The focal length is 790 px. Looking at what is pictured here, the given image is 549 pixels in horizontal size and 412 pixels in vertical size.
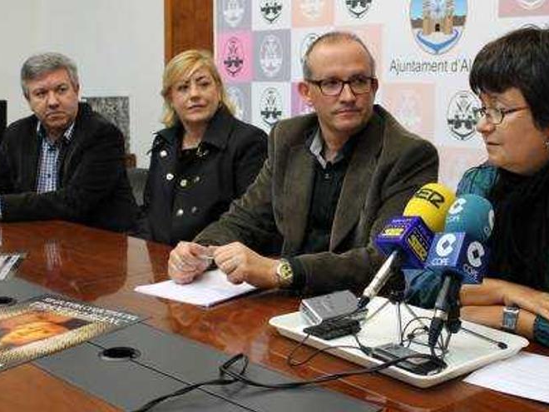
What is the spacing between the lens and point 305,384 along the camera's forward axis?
4.15 ft

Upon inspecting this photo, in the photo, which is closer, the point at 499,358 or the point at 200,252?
the point at 499,358

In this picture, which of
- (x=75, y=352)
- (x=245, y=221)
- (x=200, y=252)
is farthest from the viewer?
(x=245, y=221)

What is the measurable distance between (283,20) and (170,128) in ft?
2.87

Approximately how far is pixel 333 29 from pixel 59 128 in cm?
121

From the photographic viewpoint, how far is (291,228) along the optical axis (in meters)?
2.29

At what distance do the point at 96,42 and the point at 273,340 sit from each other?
4.60 meters

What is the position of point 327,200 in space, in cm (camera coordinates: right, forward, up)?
(15, 226, 2)

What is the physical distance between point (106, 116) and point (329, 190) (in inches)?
135

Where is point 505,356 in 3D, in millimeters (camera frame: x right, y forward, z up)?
(403, 1369, -263)

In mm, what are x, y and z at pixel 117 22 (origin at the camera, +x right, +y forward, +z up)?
(-1066, 5447, 1251)

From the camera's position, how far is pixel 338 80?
2172 mm

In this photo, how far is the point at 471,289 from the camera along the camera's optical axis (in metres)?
1.61

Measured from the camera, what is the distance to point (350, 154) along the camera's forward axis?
2.23 meters

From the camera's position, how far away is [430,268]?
1.22 metres

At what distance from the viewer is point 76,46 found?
595 cm

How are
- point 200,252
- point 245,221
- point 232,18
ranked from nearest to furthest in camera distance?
point 200,252
point 245,221
point 232,18

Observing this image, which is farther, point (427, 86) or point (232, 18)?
point (232, 18)

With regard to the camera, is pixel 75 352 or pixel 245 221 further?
pixel 245 221

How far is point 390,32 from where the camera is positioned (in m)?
3.12

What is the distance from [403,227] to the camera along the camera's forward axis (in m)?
1.26

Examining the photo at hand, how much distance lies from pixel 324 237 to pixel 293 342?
0.82 metres

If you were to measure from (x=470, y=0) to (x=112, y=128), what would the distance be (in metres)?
1.48
